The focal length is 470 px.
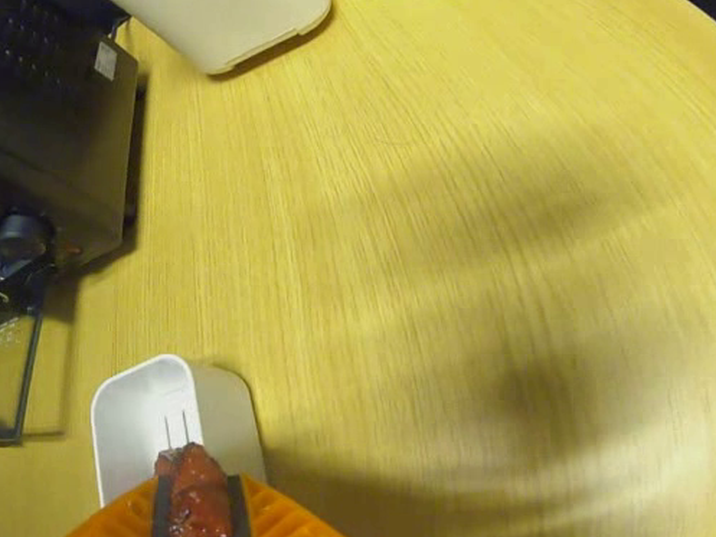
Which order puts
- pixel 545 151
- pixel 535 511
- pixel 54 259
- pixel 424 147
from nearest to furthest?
pixel 535 511 → pixel 545 151 → pixel 424 147 → pixel 54 259

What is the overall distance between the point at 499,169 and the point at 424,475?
157 millimetres

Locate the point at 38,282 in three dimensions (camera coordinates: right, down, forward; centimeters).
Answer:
(-24.4, 1.1, 30.4)

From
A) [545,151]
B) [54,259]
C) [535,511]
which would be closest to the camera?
[535,511]

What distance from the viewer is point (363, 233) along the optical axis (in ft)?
0.774

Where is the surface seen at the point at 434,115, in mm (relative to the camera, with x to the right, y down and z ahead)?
(47, -93, 245)

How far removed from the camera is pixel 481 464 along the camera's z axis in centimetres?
16.7

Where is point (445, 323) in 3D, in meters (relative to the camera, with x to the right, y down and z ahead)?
(0.039, 0.026, 0.199)

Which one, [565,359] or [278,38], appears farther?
[278,38]

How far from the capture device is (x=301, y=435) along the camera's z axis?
0.669 feet

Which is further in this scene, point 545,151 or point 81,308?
point 81,308

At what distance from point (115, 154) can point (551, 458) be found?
34.5cm

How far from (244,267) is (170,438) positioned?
11.6cm

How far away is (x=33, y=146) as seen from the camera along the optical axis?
0.761 ft

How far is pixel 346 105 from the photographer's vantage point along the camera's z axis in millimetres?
277

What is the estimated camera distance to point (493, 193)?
0.699 ft

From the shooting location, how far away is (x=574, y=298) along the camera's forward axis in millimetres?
179

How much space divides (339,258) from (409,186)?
55mm

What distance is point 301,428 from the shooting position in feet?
0.674

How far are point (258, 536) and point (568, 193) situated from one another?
0.191m

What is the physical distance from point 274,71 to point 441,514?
13.26 inches

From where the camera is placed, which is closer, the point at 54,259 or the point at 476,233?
the point at 476,233

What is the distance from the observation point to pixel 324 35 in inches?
12.50
